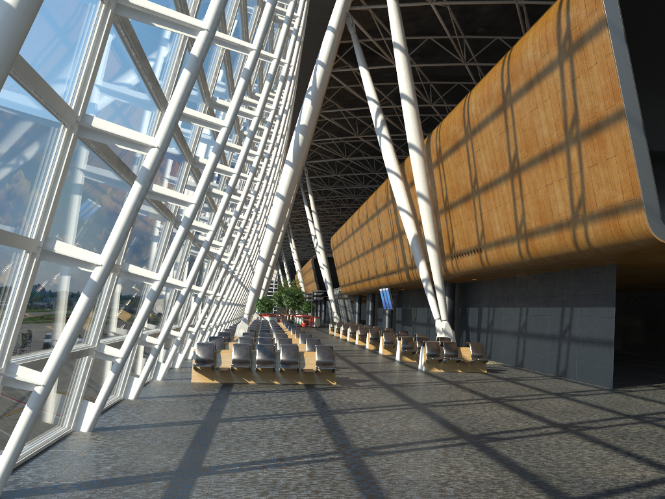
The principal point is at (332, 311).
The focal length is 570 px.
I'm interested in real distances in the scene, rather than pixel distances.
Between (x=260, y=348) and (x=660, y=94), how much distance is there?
13551mm

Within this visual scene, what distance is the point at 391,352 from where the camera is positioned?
2271 centimetres

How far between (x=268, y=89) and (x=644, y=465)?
8.45m

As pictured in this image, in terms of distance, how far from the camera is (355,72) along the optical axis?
3694cm

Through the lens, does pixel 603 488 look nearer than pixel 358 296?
Yes

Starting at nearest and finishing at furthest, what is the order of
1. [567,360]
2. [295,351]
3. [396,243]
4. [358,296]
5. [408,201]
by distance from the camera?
[295,351]
[567,360]
[408,201]
[396,243]
[358,296]

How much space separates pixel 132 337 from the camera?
7.56 metres

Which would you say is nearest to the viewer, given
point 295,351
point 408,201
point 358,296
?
point 295,351

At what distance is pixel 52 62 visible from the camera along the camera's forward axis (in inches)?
170

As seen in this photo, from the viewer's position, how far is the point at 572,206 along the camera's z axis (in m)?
12.2

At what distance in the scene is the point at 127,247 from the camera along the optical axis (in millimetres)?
7636

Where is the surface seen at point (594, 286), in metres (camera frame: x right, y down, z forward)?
(6.78, -0.64, 14.81)

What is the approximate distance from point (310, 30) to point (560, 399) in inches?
808

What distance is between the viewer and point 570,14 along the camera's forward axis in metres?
10.9

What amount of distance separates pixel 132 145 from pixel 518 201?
38.1ft

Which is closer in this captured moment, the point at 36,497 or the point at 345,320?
the point at 36,497

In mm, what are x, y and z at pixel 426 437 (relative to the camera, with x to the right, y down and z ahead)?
(1282, 1719, 7820)

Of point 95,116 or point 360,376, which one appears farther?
point 360,376

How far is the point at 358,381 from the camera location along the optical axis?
13.9 metres

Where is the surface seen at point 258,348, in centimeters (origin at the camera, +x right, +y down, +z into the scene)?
(-170, 84, 1305)

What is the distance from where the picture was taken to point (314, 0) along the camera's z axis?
75.1 ft

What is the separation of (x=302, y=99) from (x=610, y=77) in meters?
25.8

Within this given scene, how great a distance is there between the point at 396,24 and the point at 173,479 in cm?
1776
